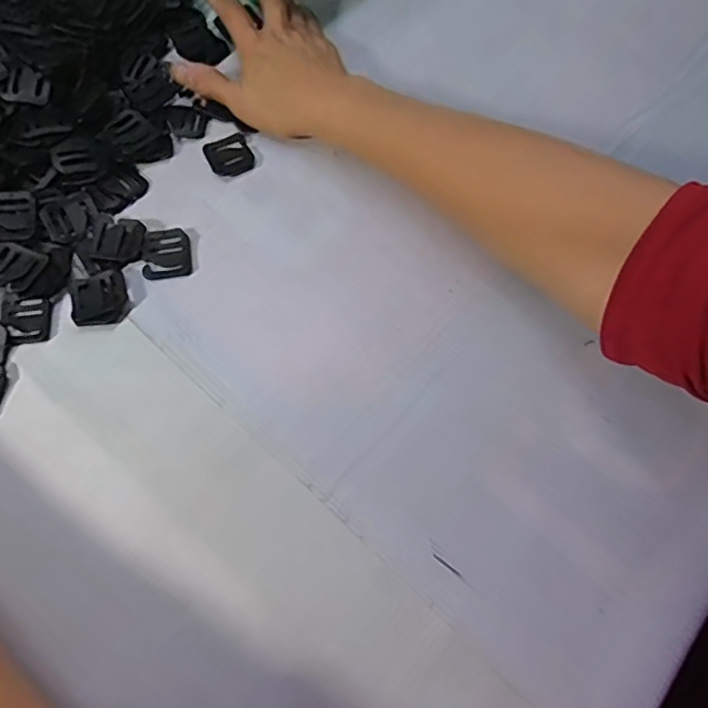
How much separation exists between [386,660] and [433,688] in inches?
1.00

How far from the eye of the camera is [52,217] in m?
0.373

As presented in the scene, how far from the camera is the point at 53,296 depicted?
35.9cm

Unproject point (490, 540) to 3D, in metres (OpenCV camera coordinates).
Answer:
(0.072, 0.098, 0.299)

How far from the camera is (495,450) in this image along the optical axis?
0.323 m

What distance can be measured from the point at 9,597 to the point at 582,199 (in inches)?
13.79

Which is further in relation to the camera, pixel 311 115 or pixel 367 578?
pixel 311 115

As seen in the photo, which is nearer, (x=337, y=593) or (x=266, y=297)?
(x=337, y=593)

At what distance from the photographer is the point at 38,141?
382 mm

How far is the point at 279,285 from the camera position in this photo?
36.7 centimetres

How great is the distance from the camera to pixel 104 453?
31.9cm

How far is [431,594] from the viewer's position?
11.35 inches

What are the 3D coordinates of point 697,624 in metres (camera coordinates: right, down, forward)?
(0.165, 0.129, 0.273)

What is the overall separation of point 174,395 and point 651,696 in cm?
28.7

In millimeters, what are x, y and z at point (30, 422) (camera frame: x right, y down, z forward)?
(-187, 39, 329)

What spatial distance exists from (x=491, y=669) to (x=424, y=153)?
279 millimetres

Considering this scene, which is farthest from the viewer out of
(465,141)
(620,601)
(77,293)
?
(77,293)

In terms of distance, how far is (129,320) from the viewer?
35.5 cm

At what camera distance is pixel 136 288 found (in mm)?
362

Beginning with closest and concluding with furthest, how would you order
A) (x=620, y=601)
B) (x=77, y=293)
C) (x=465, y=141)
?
(x=620, y=601), (x=465, y=141), (x=77, y=293)

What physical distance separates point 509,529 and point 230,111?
33.2 centimetres

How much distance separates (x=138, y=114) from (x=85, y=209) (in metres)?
0.083

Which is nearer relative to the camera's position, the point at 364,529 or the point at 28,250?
the point at 364,529
